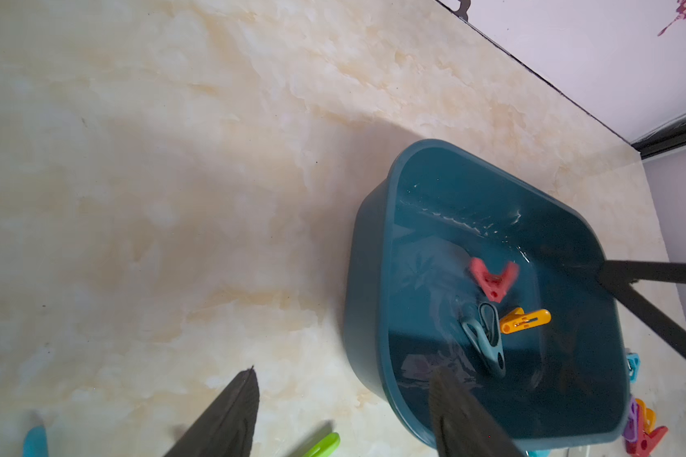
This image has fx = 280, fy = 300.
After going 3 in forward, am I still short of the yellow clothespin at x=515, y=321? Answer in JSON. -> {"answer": true}
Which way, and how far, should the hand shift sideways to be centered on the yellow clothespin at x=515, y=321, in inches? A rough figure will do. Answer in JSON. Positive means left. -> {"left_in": -6}
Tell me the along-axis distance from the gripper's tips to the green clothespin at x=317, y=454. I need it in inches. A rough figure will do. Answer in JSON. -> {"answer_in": 1}
